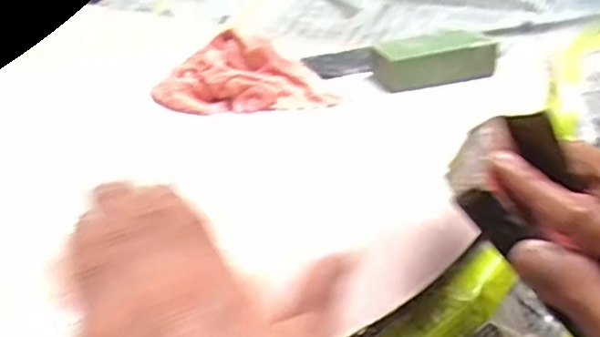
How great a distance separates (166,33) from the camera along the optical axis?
3.167 feet

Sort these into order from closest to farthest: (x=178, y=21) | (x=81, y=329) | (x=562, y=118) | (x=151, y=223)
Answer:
(x=81, y=329)
(x=151, y=223)
(x=562, y=118)
(x=178, y=21)

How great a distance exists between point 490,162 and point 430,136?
10.36 inches

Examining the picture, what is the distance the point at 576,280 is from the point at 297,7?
654 millimetres

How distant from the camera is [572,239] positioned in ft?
0.90

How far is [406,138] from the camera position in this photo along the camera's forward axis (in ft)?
1.76

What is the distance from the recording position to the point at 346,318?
310 millimetres

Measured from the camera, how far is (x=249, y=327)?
0.871 ft

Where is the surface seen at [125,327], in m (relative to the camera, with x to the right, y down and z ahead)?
(-0.072, 0.066, 0.253)

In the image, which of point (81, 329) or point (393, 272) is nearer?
point (81, 329)

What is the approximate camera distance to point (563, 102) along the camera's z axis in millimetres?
483

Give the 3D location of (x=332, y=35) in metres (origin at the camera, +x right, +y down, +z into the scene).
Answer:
(0.042, -0.172, 0.784)

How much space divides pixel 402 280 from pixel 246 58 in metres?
0.26

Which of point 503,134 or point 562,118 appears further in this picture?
point 562,118

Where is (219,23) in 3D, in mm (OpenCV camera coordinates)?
(-121, -219, 918)

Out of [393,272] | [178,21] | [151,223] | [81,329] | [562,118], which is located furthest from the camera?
[178,21]

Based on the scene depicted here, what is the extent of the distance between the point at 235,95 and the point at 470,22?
0.33 meters

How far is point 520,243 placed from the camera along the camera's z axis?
0.921ft

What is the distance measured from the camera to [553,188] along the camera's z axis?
0.923 ft

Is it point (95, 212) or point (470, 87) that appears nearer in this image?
point (95, 212)

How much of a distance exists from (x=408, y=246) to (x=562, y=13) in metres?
0.41

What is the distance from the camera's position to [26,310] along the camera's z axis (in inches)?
10.35

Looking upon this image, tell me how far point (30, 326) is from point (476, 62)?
1.261 feet
